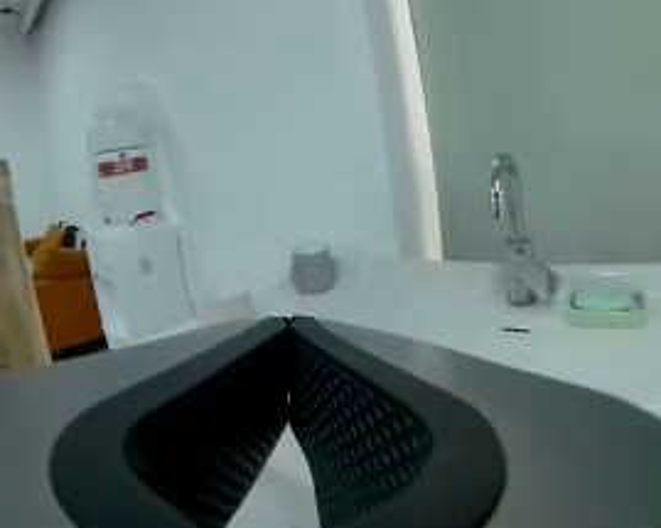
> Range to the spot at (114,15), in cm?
138.4 cm, roughly.
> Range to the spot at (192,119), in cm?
114.7 cm, roughly.
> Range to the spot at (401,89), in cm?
75.9 cm, roughly.
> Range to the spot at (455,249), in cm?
87.8 cm, roughly.
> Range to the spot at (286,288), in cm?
84.5 cm, roughly.
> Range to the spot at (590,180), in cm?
65.0 cm, roughly.
